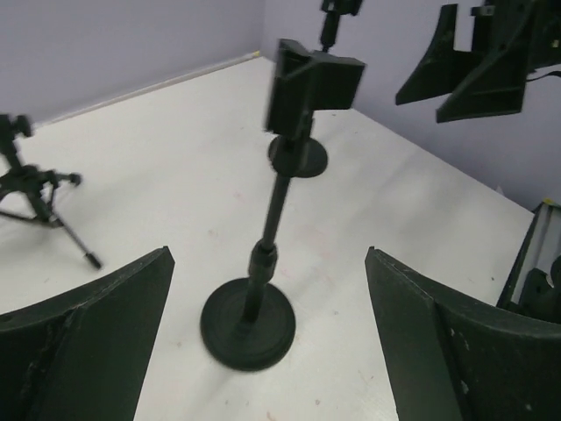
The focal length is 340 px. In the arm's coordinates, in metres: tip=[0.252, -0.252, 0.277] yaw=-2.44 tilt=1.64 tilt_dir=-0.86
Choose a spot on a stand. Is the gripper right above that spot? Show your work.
Stand: pixel (22, 179)
Going straight down, the gripper lands at: (228, 415)
Offset right in the image ≈ -0.246 m
Offset up in the image ≈ 0.187 m
Image right, in the arm's axes = (cos(yaw), sin(yaw)) = (cos(-2.44), sin(-2.44)) = (-0.764, -0.645)
Image up, in the arm's axes = (-sin(yaw), cos(yaw)) = (0.645, -0.764)
Move = offset right * image right + offset up * image up = -0.246 * (-0.764, -0.645) + 0.187 * (0.645, -0.764) = (0.309, 0.016) m
Goal = tip + move = (0.252, -0.252) + (0.309, 0.016) = (0.561, -0.236) m
Distance to move = sqrt(0.309^2 + 0.016^2) = 0.309 m
Lined up (within 0.02 m)? 0.309 >= 0.02, so no
